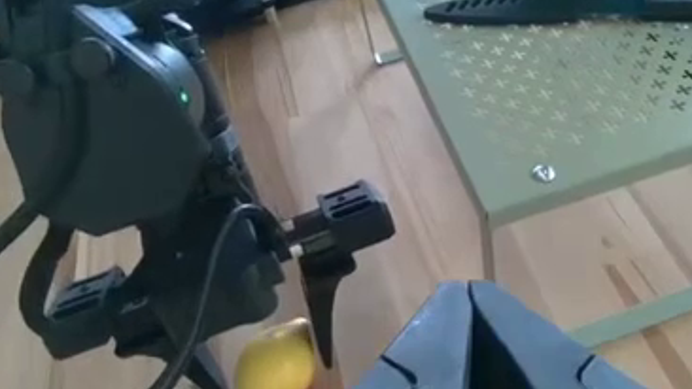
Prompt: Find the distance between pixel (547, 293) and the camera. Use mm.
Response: 373 mm

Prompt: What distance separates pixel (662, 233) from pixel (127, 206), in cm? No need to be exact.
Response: 32 cm

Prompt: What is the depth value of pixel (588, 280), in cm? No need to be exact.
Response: 37 cm

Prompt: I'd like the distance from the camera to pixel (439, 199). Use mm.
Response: 442 mm

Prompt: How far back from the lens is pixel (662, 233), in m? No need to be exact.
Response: 0.38 m

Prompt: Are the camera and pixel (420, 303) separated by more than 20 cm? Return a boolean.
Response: True

